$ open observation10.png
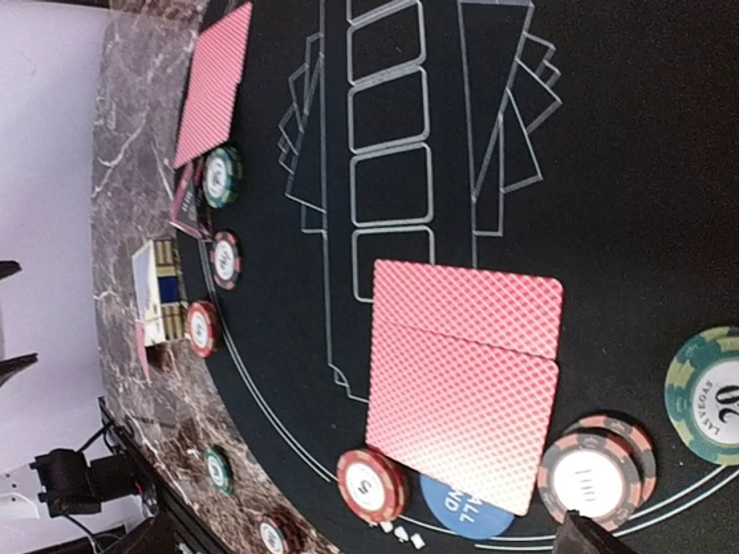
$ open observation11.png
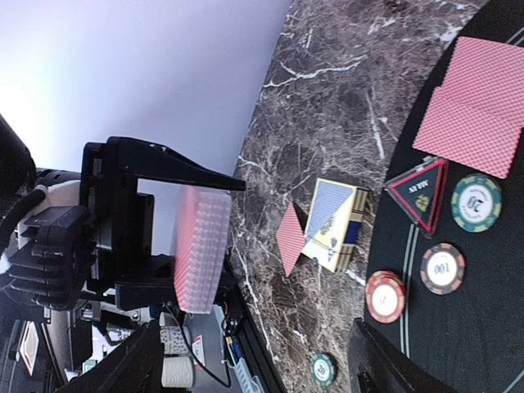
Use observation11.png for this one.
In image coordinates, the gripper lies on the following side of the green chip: left.
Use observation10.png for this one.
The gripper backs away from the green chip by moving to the right.
